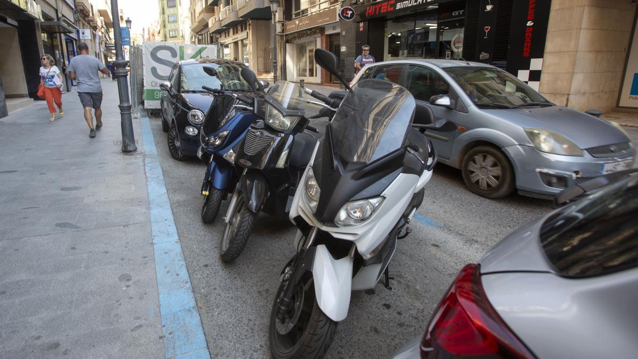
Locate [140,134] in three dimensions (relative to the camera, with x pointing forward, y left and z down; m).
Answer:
(9.02, 4.14, -1.05)

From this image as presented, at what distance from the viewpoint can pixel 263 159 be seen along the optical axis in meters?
3.18

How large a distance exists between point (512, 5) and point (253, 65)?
26339mm

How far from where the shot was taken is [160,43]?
1159 cm

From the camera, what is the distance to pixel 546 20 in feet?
33.6

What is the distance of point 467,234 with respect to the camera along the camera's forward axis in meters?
3.98

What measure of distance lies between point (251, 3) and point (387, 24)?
16444 millimetres

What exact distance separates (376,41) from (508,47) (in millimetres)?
8265

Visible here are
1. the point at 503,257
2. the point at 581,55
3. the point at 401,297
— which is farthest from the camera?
the point at 581,55

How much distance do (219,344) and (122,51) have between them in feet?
20.5

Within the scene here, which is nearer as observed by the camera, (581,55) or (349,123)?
(349,123)

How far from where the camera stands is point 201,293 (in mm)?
2941

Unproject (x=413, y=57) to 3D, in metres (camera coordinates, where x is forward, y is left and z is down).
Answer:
(16.73, -4.06, -5.25)

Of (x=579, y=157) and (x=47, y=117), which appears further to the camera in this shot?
(x=47, y=117)

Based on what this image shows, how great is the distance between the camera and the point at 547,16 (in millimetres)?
10180

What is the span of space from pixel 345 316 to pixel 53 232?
3281mm

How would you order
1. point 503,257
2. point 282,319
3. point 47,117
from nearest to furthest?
point 503,257 < point 282,319 < point 47,117

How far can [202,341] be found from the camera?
2.43 meters

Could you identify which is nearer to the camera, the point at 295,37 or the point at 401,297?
the point at 401,297

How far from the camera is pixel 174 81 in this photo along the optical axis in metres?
7.74

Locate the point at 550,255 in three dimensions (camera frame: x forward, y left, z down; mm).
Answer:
(1044, -621, 202)

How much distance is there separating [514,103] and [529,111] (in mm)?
378

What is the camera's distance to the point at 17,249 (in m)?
3.47
